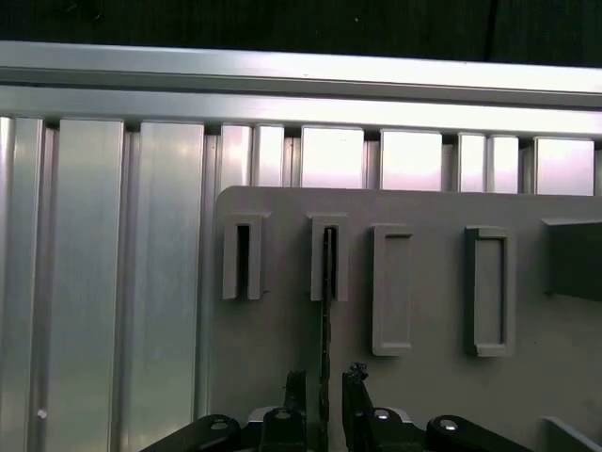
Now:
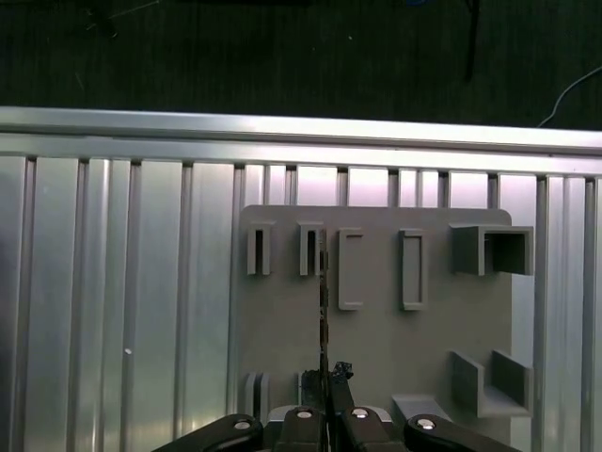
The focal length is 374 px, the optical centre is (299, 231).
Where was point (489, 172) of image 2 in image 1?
[596, 140]
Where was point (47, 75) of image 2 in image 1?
hidden
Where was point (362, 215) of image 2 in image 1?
[409, 203]
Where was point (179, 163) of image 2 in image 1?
[118, 123]
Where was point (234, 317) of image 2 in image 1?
[204, 365]
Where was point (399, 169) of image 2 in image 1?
[458, 133]
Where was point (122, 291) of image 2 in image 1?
[26, 323]
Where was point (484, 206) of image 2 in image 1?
[590, 192]
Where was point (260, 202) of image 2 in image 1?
[244, 183]
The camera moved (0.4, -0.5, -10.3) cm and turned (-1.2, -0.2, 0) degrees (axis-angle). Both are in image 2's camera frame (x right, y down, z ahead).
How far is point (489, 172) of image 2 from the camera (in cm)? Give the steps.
In image 1: (596, 140)
Lens distortion: small
Without the rotation = (596, 140) rotated by (1.2, 0.2, 0) degrees = (600, 131)
Disparity in x = 600 − 489 = 111 px
Pixels from centre = 600 − 299 = 301 px
Depth = (focal length × move right − pixels from centre × move ahead) ÷ disparity = (374 × 0.4 − 301 × (-10.3)) ÷ 111 = (149.6 − (-3100.3)) ÷ 111 = 3249.9 ÷ 111 = 29.3 cm
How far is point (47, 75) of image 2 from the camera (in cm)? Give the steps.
In image 1: hidden, so can't triangulate
Estimated depth ≈ 108.2 cm
